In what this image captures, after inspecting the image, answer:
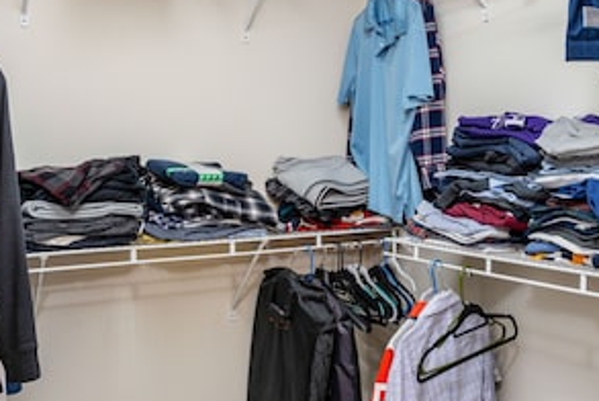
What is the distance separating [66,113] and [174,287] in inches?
27.8

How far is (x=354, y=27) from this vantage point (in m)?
2.69

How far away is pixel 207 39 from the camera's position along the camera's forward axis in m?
2.62

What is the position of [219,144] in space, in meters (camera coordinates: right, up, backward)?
(-0.29, 0.21, -2.66)

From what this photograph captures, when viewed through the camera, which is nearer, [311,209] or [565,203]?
[565,203]

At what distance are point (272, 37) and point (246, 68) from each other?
0.17 m

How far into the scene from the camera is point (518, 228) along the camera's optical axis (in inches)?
73.1

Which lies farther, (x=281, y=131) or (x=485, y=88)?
(x=281, y=131)

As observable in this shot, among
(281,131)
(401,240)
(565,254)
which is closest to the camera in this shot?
(565,254)

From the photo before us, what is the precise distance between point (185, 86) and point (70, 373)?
104 cm

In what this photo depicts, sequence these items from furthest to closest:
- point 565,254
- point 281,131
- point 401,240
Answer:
point 281,131
point 401,240
point 565,254

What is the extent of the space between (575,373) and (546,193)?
2.01 feet

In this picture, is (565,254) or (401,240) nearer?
(565,254)

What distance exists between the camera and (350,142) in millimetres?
2720

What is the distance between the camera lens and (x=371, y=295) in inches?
96.6

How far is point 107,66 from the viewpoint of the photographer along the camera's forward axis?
248 cm

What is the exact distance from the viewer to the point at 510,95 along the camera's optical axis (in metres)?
2.20

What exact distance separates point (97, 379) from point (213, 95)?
3.48 feet

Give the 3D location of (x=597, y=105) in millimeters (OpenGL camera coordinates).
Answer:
(832, 264, -1892)

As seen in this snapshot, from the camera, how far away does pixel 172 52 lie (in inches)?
101

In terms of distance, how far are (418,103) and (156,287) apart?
1117mm

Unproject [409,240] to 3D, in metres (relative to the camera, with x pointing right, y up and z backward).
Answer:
(0.35, -0.12, -2.22)

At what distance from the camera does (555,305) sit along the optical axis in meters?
2.07
